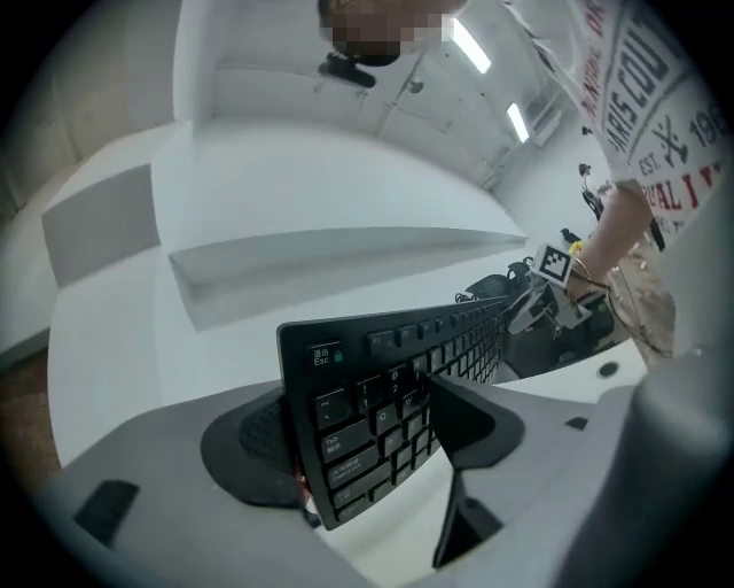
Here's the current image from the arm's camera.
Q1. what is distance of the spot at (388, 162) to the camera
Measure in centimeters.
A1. That's 111.8 cm.

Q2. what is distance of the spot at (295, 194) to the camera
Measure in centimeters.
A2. That's 52.0 cm.

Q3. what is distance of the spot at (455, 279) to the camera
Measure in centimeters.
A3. That's 95.7 cm.

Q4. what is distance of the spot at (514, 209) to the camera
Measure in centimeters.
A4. That's 343.4 cm.

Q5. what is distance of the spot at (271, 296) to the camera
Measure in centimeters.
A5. That's 49.4 cm.

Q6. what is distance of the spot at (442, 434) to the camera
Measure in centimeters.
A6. That's 8.7 cm.

